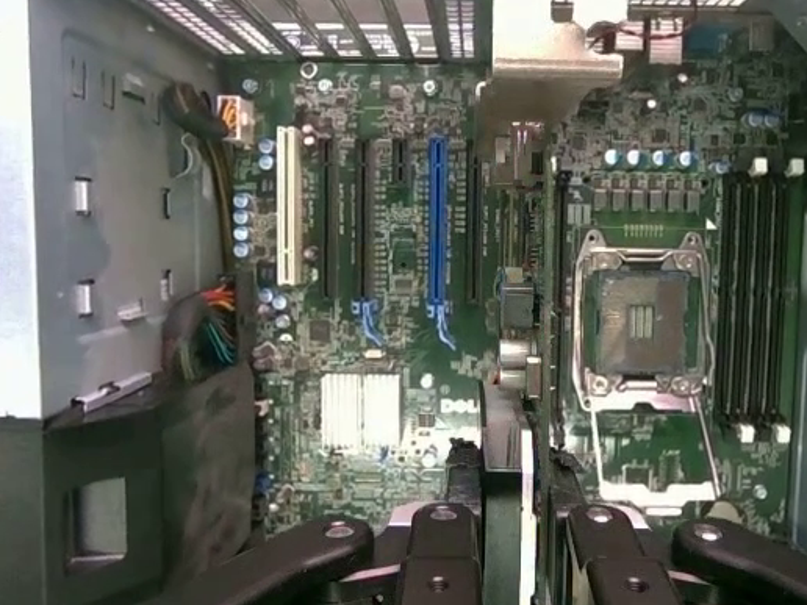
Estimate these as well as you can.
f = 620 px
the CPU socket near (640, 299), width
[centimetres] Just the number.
7.7
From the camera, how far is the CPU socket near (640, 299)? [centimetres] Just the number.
34.8
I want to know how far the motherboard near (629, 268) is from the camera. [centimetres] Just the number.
34.7
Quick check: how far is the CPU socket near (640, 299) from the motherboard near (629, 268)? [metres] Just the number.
0.019
